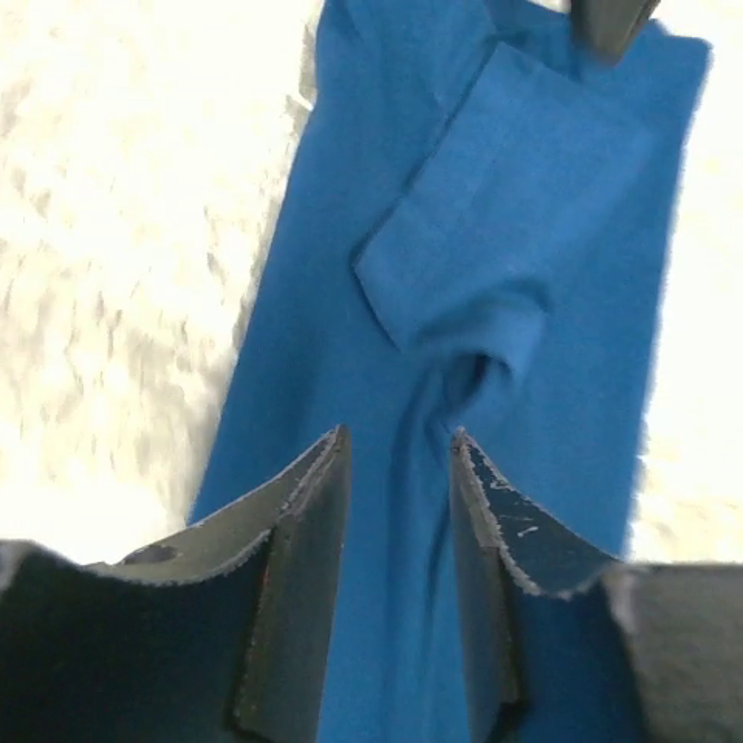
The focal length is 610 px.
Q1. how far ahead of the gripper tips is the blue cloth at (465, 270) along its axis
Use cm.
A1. 12.9

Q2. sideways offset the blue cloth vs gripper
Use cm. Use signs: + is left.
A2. -2.3

